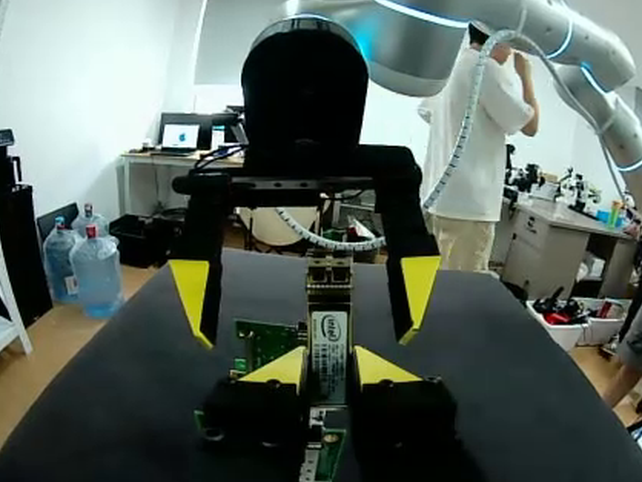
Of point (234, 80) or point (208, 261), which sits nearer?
point (208, 261)

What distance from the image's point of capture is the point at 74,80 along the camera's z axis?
62.28 inches

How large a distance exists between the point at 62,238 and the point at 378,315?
71.39 inches

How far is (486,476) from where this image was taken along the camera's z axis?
214 millimetres

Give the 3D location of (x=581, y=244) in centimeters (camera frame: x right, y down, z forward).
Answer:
(163.0, 4.3, 154.6)

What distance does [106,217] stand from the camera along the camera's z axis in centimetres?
233.7

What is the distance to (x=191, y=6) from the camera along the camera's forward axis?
250.5 cm

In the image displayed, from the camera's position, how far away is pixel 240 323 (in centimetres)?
19.2

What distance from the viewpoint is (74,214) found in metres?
1.897

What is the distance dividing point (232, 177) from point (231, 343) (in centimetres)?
27.5

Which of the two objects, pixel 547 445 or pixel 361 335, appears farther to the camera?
pixel 361 335

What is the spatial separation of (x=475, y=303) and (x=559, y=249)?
5.072ft

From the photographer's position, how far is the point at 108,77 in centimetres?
193.6

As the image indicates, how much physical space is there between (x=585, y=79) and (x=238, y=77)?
9.855 ft

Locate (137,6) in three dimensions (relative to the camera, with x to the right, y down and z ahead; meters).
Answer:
(-1.620, -2.007, 1.912)

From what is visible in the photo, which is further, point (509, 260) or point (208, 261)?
point (509, 260)

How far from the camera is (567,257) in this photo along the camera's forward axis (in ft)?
5.164

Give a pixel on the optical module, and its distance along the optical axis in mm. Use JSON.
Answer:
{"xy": [329, 330], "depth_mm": 134}
